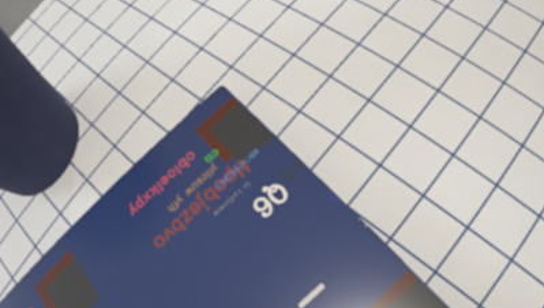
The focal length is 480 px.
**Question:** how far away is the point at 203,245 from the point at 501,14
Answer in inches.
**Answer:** 7 in

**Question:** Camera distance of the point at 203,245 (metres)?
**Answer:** 0.17 m

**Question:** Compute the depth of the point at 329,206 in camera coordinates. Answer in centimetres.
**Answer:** 17 cm

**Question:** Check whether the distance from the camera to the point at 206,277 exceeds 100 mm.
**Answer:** yes

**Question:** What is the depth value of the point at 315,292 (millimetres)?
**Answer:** 156 mm

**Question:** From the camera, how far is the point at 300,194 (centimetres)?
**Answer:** 17 cm

